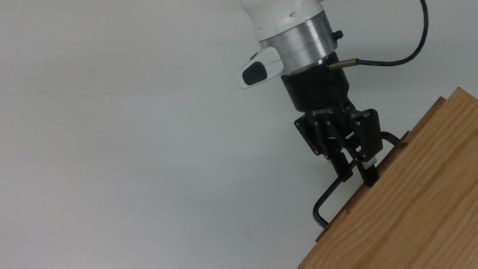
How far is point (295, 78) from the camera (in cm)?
52.5
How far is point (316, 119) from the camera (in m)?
0.565
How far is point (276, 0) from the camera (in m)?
0.481
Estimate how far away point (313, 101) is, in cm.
52.0
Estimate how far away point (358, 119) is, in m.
0.502
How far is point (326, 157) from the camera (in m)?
0.596
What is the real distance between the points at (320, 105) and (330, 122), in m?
0.030
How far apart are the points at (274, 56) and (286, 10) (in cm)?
5.3
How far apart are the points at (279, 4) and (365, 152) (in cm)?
20.1
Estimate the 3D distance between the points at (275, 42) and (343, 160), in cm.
20.2
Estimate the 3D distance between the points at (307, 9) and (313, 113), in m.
0.142
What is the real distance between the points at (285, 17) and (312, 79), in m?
0.078
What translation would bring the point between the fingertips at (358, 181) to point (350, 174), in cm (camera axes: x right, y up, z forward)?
-0.8, 0.6, 2.2
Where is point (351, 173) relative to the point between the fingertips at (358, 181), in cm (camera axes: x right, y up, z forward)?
-0.6, 0.8, 2.3
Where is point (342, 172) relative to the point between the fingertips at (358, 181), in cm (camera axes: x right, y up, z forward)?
-2.0, 1.0, 1.5
